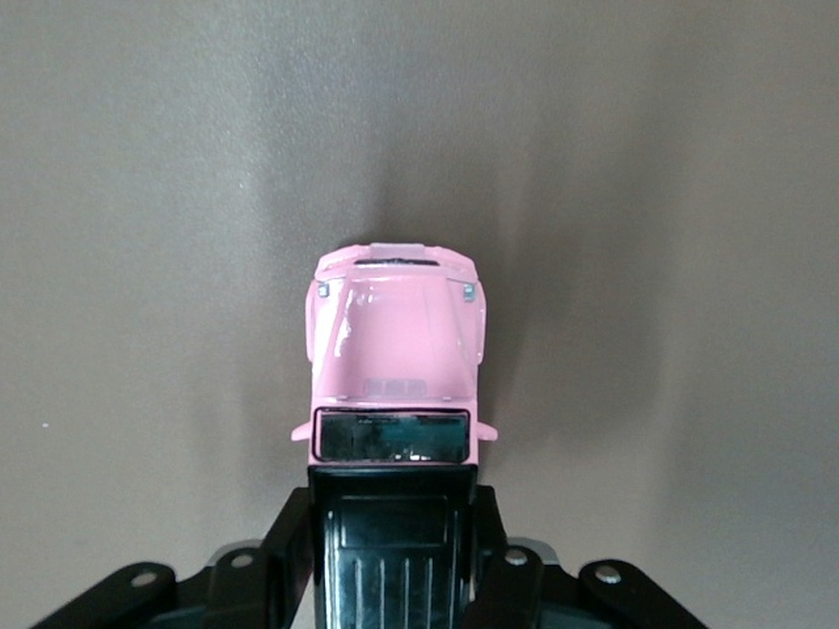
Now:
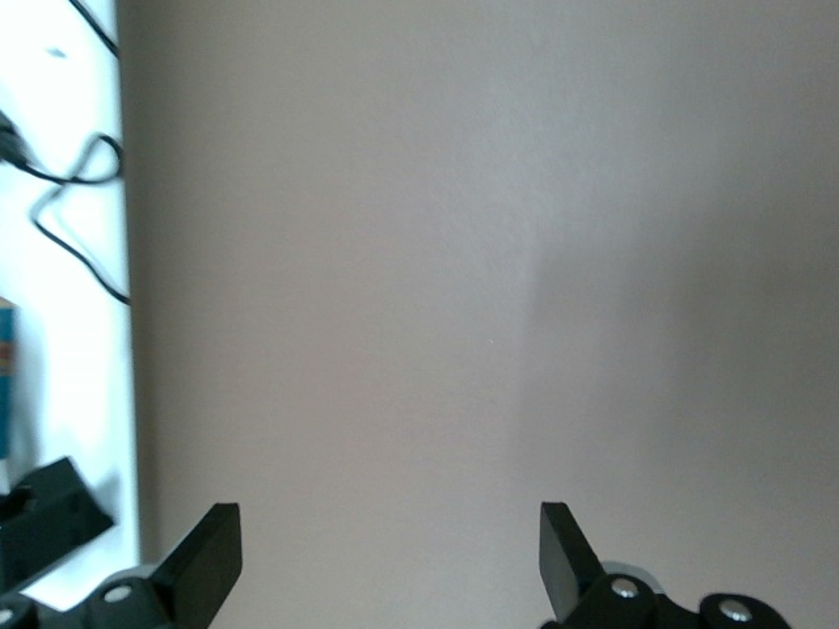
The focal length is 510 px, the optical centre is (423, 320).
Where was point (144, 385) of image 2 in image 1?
out of view
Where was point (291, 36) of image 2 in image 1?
out of view
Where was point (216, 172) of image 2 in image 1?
out of view
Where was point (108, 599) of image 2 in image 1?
on the gripper
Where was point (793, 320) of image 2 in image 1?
[587, 333]
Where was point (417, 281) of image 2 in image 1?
out of view
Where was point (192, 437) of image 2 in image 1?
out of view
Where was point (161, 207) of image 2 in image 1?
out of view
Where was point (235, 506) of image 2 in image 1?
on the gripper
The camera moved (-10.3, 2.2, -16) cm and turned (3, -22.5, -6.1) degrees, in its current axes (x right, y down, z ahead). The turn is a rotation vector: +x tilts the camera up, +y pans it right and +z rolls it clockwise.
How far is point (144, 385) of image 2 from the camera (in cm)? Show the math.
Match in image 1: out of view, so can't triangulate
Depth by eye ≈ 47.9 cm
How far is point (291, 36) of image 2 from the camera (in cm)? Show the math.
Match in image 1: out of view, so can't triangulate
Depth by eye ≈ 36.3 cm
